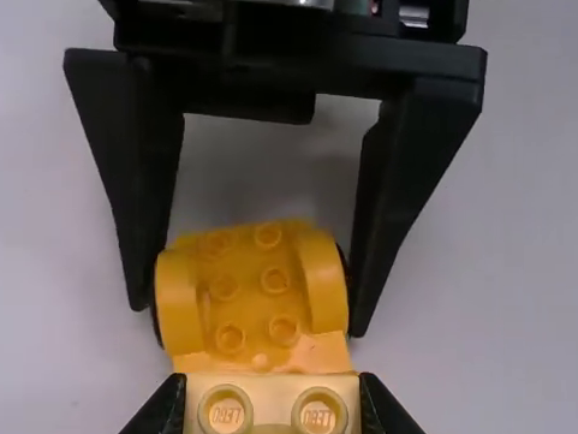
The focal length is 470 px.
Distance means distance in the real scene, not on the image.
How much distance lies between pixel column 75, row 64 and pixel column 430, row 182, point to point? About 10.0 centimeters.
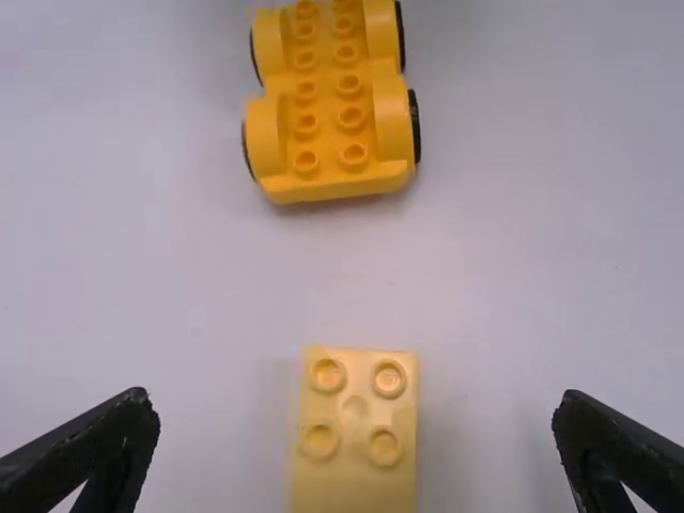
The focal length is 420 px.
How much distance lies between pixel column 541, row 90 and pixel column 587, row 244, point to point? About 7.0 centimeters.
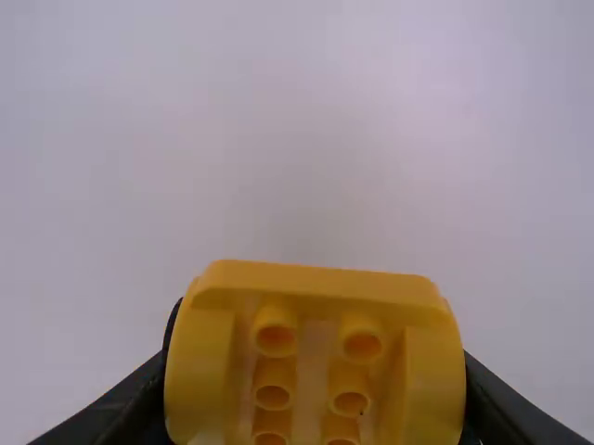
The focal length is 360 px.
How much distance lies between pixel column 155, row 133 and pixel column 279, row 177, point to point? About 8.4 centimeters.
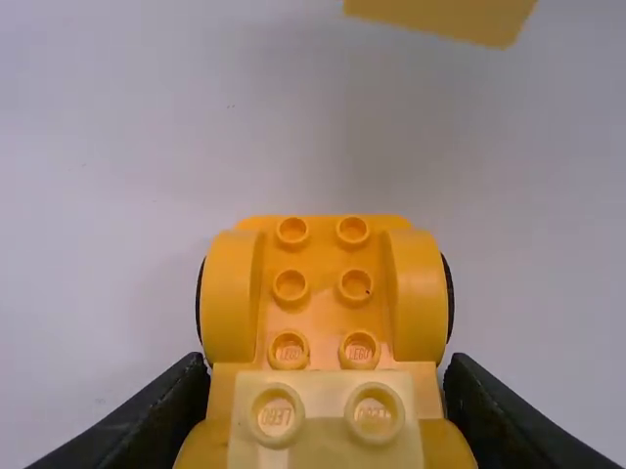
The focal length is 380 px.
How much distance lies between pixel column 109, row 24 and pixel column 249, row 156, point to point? About 12.6 centimeters.
